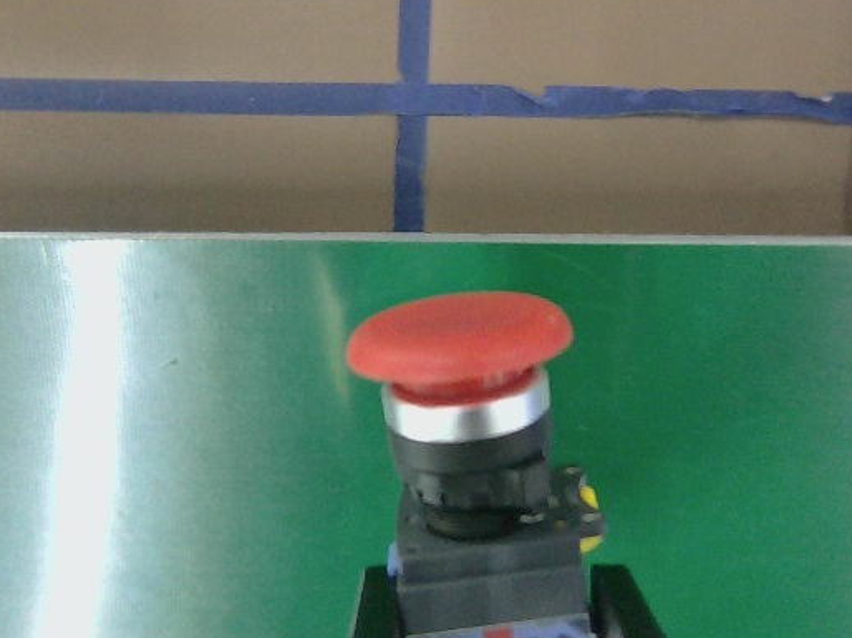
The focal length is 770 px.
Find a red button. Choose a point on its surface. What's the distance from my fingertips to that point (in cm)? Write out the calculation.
Where the fingertips would meet: pixel (494, 612), depth ≈ 16.0 cm
Red button: pixel (461, 342), depth ≈ 13.8 cm
Forward = object depth - fingertip depth = 13.8 - 16.0 = -2.2 cm
Right of the fingertips ≈ -0.7 cm
Down from the fingertips ≈ -5.6 cm
Distance = sqrt(forward^2 + right^2 + down^2) = sqrt((-2.2)^2 + (-0.7)^2 + (-5.6)^2) = 6.1 cm
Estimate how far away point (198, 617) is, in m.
0.201
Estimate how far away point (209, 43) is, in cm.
24.3
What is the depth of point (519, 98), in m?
0.245
